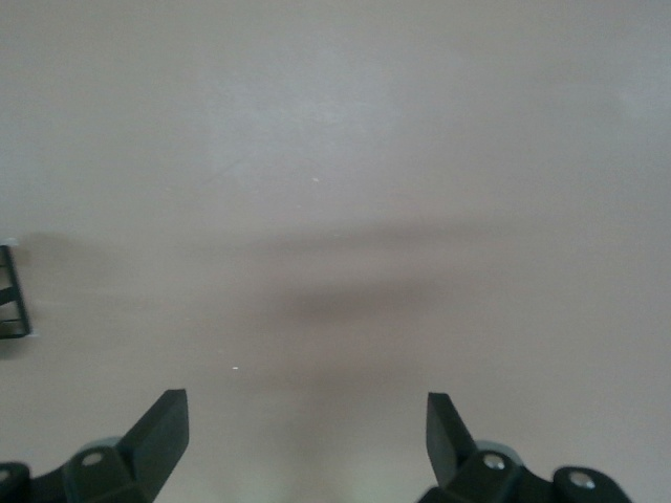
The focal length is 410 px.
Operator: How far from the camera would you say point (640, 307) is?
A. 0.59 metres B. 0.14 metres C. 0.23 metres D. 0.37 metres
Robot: A
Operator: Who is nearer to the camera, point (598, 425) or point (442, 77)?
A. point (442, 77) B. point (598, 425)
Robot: A
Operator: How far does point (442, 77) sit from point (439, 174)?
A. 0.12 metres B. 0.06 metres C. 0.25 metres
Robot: A
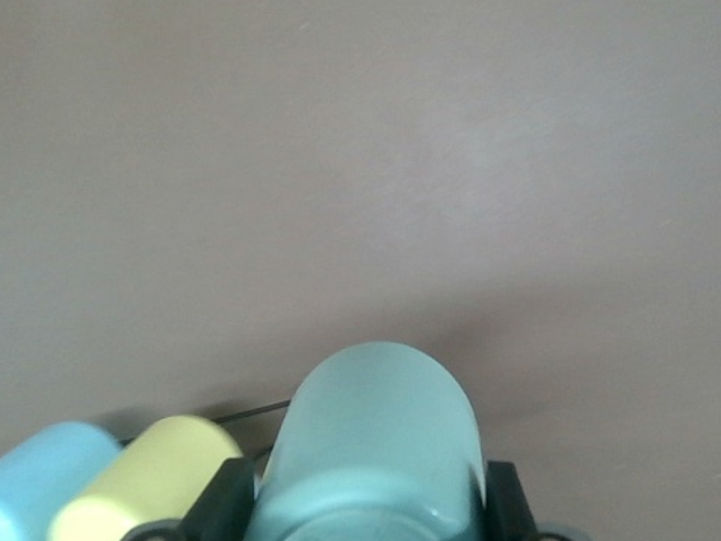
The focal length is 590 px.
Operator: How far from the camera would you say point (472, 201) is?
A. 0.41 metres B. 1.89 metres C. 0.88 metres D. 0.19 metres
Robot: A
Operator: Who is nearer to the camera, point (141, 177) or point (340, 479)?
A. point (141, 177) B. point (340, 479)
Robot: B
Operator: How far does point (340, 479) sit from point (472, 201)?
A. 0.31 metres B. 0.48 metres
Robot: A
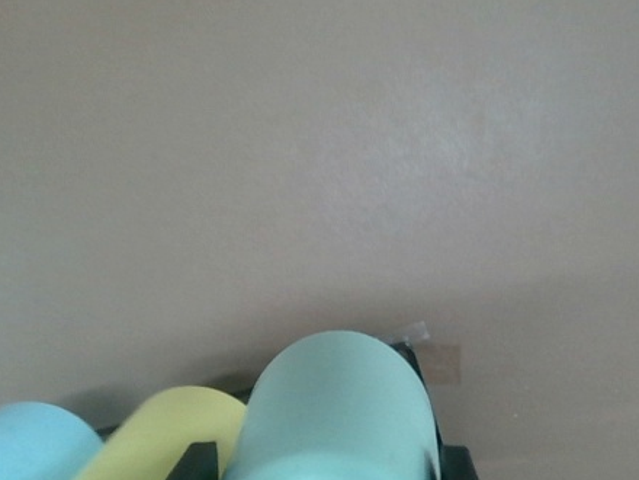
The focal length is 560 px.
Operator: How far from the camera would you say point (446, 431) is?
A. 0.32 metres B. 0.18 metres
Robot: A
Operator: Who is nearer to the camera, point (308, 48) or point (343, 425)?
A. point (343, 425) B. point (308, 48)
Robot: A
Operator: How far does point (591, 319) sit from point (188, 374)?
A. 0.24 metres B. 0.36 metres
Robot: A
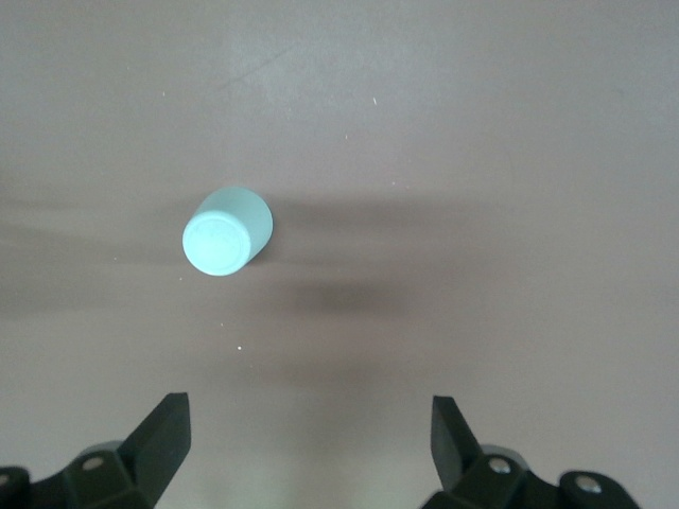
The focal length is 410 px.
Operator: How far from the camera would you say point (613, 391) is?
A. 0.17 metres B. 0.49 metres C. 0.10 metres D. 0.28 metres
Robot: B
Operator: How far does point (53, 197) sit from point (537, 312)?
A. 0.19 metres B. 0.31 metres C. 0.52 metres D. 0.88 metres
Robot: C
